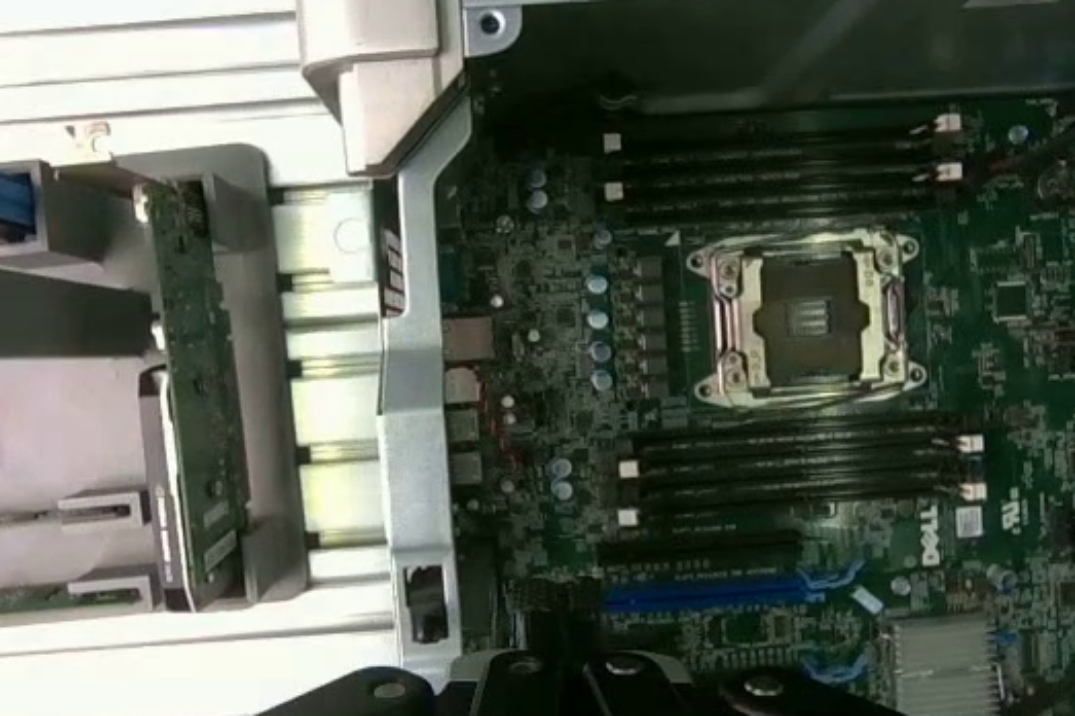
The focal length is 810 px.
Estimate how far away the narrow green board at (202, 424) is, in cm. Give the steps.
True span: about 16.0 cm
Endpoints: (174, 183), (223, 596)
Span in the image = sqrt((223 - 174)^2 + (596 - 183)^2) = 416 px
Depth = focal length * true span / span in the image = 810 * 16.0 / 416 = 31.2 cm
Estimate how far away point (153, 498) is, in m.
0.29
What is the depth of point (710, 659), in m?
0.36
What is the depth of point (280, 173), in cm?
36.7
